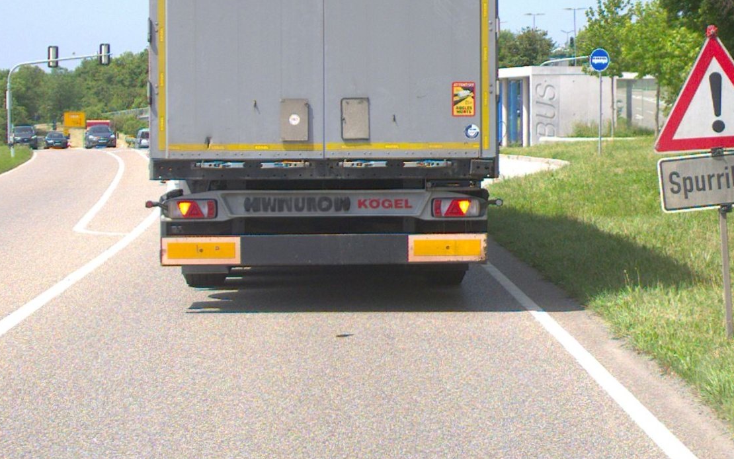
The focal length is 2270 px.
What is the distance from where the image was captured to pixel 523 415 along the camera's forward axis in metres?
11.1

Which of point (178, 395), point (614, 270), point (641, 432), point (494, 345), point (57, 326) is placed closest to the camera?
point (641, 432)

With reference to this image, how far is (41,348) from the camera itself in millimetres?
14177

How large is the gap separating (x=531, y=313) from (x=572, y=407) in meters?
4.88

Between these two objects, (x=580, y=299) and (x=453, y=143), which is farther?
(x=580, y=299)

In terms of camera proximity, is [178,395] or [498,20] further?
[498,20]

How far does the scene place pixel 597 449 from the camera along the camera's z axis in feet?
33.5

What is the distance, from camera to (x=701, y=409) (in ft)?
37.3

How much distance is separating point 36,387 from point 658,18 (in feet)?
194

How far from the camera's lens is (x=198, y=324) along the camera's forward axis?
15712 millimetres

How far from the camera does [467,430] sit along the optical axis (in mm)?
10553

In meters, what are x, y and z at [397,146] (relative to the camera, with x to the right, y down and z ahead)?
(0.21, -0.58, 15.89)

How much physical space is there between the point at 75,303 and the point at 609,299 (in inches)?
160

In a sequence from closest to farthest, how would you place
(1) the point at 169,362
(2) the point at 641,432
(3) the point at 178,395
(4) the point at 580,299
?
(2) the point at 641,432 → (3) the point at 178,395 → (1) the point at 169,362 → (4) the point at 580,299

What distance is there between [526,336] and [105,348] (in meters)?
2.86

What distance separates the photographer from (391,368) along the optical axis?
13.0 meters

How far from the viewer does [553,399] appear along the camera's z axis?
460 inches

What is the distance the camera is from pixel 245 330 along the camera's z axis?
598 inches

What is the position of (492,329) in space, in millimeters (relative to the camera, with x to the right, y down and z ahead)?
(844, 669, 15292)

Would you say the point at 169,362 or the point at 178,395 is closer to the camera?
the point at 178,395

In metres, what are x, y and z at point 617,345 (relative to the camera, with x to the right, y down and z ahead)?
(1.59, 0.73, 14.37)

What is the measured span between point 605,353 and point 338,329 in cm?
205

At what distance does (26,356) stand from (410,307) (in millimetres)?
4023
